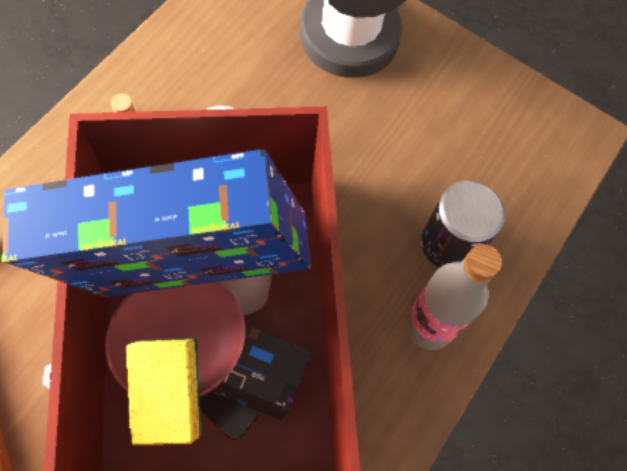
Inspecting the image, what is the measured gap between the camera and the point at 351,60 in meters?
0.904

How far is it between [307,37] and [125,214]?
0.482 meters

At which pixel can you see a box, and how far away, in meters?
[158, 225], 0.516 meters

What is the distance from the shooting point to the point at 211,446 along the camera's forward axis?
75.2 cm

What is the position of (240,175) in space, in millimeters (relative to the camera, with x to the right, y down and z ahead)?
(-54, -45, 515)

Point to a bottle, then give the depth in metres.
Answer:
(452,299), 0.657 metres

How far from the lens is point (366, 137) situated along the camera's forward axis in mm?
903

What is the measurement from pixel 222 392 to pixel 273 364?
0.231 ft

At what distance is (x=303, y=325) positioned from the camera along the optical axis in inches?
31.67

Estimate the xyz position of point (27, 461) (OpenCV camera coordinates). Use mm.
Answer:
(-298, 236, 740)

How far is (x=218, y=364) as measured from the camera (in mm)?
681

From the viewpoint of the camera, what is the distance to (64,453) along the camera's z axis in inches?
24.03

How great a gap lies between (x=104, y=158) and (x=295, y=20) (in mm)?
354

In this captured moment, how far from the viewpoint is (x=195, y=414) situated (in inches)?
24.48

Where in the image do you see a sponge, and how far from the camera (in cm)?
(164, 392), 61.6 cm

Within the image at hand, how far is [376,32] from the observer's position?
2.963ft
